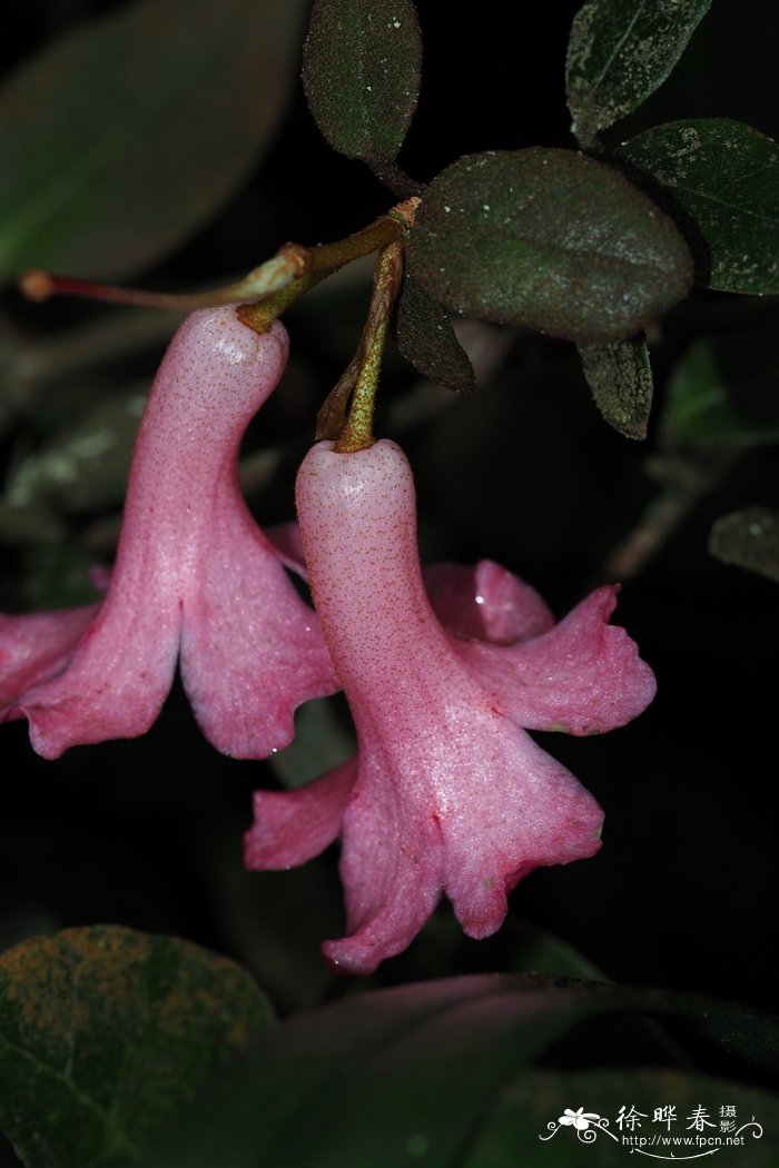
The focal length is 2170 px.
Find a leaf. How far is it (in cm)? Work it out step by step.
Position in the image: (548, 246)
Opposite edges: (417, 217), (690, 276)
Apparent size = √((690 - 417)² + (276 - 217)²) = 279 px
Actual size ≈ 1.2 cm
Distance = focal length · actual size / apparent size = 2170 · 1.2 / 279 = 9.3 cm
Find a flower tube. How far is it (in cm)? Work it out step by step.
Position in the image: (437, 716)
Opposite edges: (395, 445), (470, 936)
Apparent size = √((470 - 395)² + (936 - 445)²) = 497 px
Actual size ≈ 2.4 cm
Distance = focal length · actual size / apparent size = 2170 · 2.4 / 497 = 10.5 cm
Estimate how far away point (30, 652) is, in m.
0.11
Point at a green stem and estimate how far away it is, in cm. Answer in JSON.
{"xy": [371, 353], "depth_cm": 9.7}
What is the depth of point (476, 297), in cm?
9.5
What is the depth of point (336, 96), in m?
0.10
